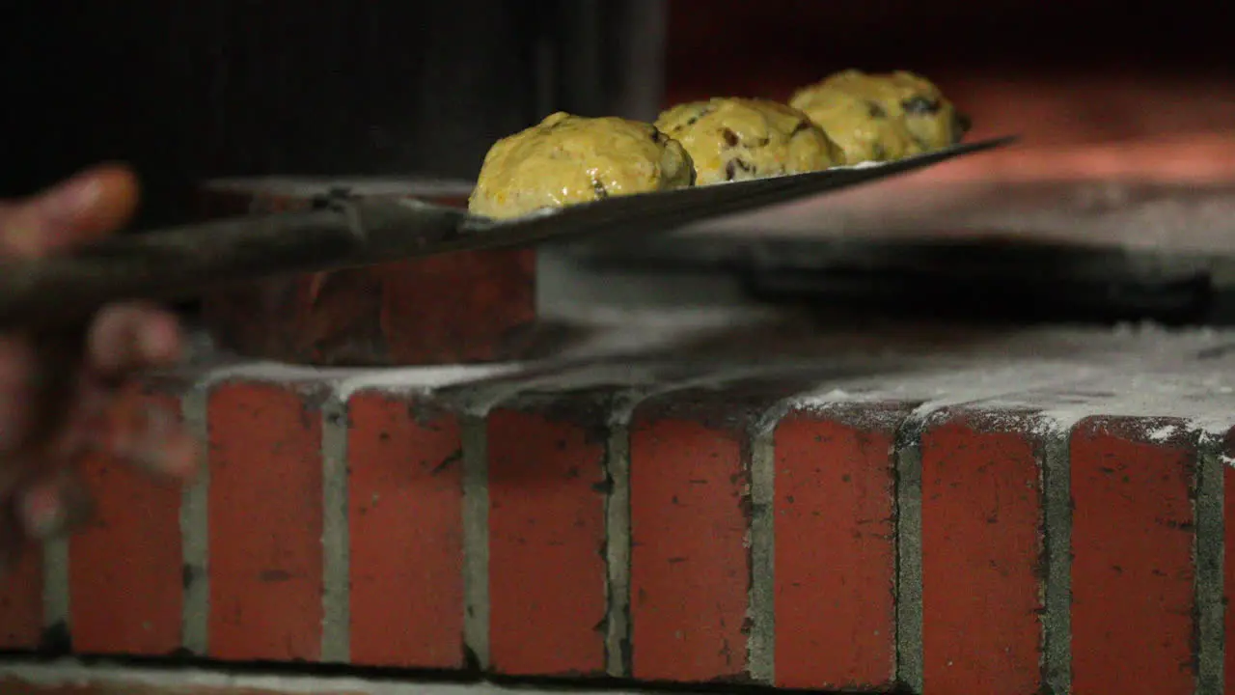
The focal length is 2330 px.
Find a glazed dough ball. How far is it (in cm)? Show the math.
Location: (577, 165)
Opposite edges: (479, 180), (683, 150)
Span in pixels = √((683 − 479)² + (180 − 150)²) = 206 px
Physical span ≈ 9.5 cm
Distance from the camera = focal length × physical span ÷ span in pixels = 2330 × 9.5 ÷ 206 = 107.5 cm
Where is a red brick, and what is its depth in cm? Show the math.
Location: (837, 550)
Opposite edges: (834, 686), (837, 414)
Span in pixels = √((837 − 834)² + (686 − 414)²) = 272 px
Physical span ≈ 13.0 cm
Distance from the camera = focal length × physical span ÷ span in pixels = 2330 × 13.0 ÷ 272 = 111.4 cm
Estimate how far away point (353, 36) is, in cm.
136.4
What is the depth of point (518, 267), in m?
1.257
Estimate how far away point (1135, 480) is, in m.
1.065
